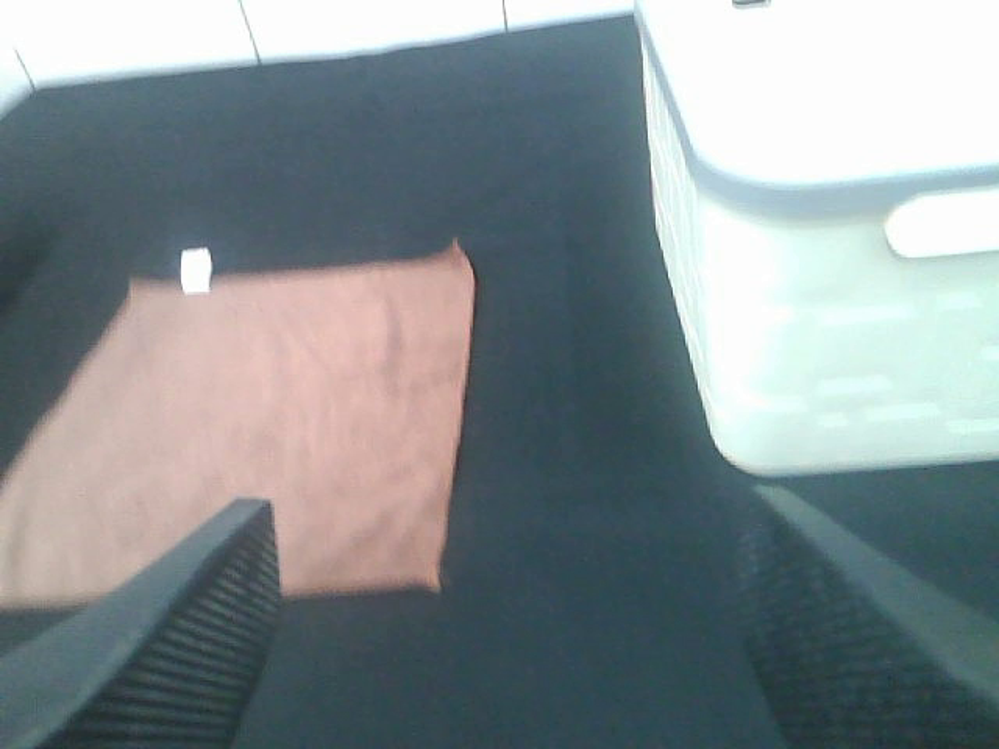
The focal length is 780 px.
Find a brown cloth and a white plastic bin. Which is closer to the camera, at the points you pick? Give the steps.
Brown cloth: at (300, 389), depth: about 59.3 cm
White plastic bin: at (782, 144), depth: about 36.5 cm
Compare the depths: 36.5 < 59.3
Answer: white plastic bin
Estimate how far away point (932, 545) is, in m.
0.427
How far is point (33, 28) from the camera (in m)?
1.139
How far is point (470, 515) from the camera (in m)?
0.483
